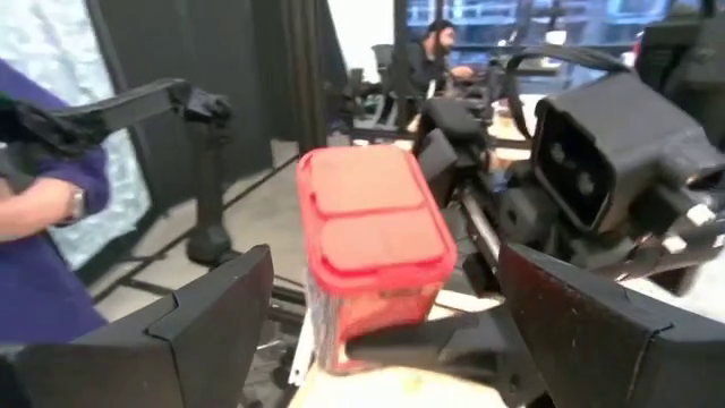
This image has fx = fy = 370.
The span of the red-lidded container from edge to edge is 1.7 inches.
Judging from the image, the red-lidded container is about 2.6 inches long.
